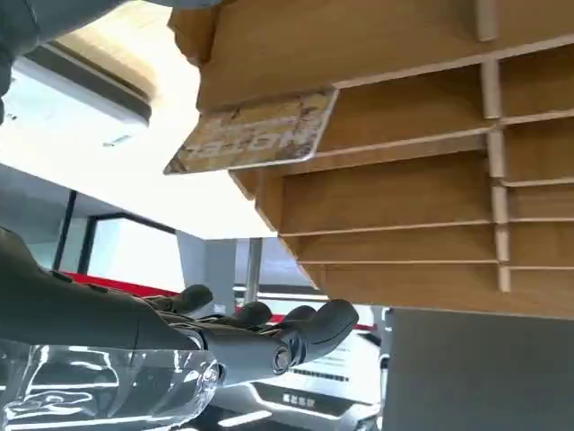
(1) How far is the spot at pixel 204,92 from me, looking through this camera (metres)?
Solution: From the lens, the spot at pixel 204,92 is about 0.152 m away.
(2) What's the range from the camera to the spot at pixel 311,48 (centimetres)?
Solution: From the viewpoint of this photo, the spot at pixel 311,48 is 13.6 cm away.
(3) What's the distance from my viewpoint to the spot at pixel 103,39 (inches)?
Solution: Measured from the camera, the spot at pixel 103,39 is 9.3 in away.
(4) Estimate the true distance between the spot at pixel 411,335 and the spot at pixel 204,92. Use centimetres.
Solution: The distance separating the spot at pixel 411,335 and the spot at pixel 204,92 is roughly 24.3 cm.
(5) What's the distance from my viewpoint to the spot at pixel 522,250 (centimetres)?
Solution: Relative to the camera, the spot at pixel 522,250 sits at a depth of 17.6 cm.
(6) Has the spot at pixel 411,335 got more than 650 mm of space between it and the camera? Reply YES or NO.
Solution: NO
